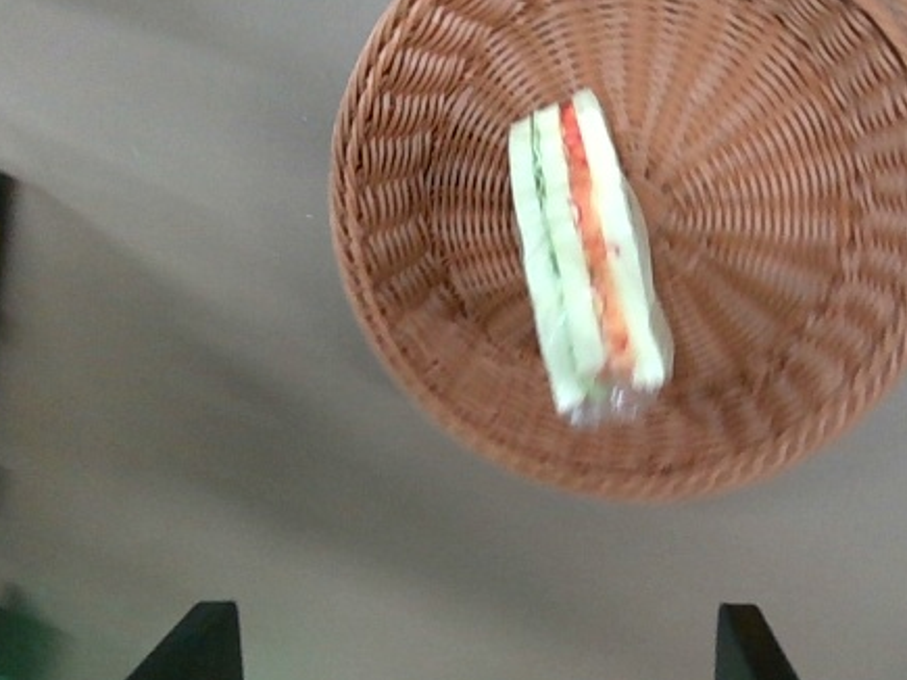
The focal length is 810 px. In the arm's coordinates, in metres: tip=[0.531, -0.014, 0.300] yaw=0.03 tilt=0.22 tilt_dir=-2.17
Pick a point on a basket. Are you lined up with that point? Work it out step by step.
Basket: at (791, 117)
Spot straight below the gripper: (573, 326)
Gap right in the image: about 0.096 m
Gap up in the image: about 0.079 m
Image right, in the arm's axes = (cos(yaw), sin(yaw)) = (cos(0.03), sin(0.03)) = (1.000, 0.030)
Image up, in the arm's axes = (-sin(yaw), cos(yaw)) = (-0.030, 1.000)
Move = gap right * image right + gap up * image up = 0.096 * (1.000, 0.030) + 0.079 * (-0.030, 1.000) = (0.094, 0.082) m
New position = tip + move = (0.531, -0.014) + (0.094, 0.082) = (0.625, 0.068) m
Length of the move = sqrt(0.094^2 + 0.082^2) = 0.125 m
Lined up (within 0.02 m)? 0.125 >= 0.02, so no
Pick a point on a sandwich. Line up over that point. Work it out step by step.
Sandwich: at (591, 259)
Spot straight below the gripper: (573, 326)
Gap right in the image: about 0.006 m
Gap up in the image: about 0.025 m
Image right, in the arm's axes = (cos(yaw), sin(yaw)) = (cos(0.03), sin(0.03)) = (1.000, 0.030)
Image up, in the arm's axes = (-sin(yaw), cos(yaw)) = (-0.030, 1.000)
Move = gap right * image right + gap up * image up = 0.006 * (1.000, 0.030) + 0.025 * (-0.030, 1.000) = (0.005, 0.025) m
New position = tip + move = (0.531, -0.014) + (0.005, 0.025) = (0.536, 0.011) m
Length of the move = sqrt(0.005^2 + 0.025^2) = 0.025 m
Lined up already (within 0.02 m)? 0.025 >= 0.02, so no
